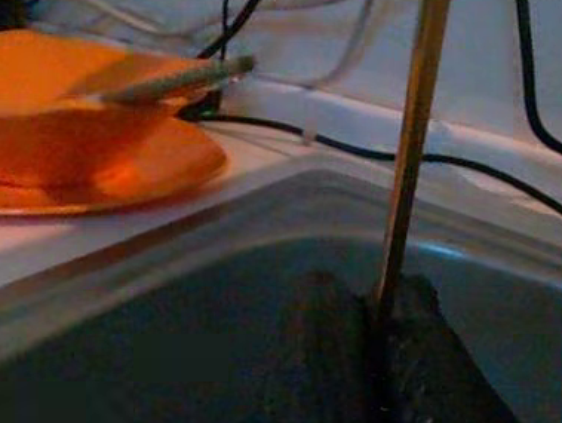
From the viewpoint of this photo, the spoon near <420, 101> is 6.9 centimetres away.
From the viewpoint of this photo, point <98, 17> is 57.5 centimetres away.
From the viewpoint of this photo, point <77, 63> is 42.2 centimetres away.
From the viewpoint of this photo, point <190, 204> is 34.5 centimetres away.
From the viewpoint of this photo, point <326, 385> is 6.5 centimetres away.
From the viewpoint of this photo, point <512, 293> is 30.5 centimetres away.
